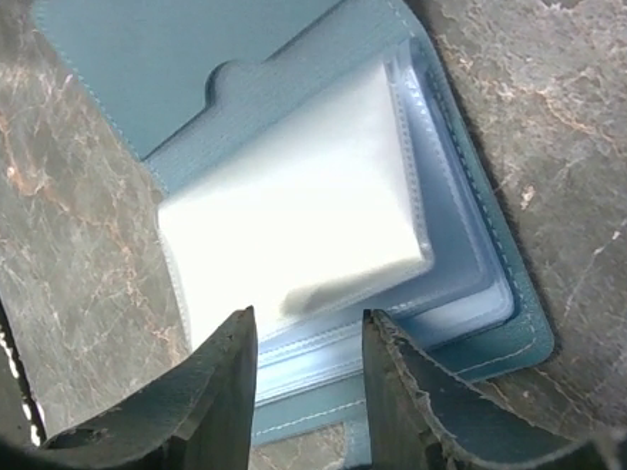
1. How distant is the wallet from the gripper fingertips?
3.5 in.
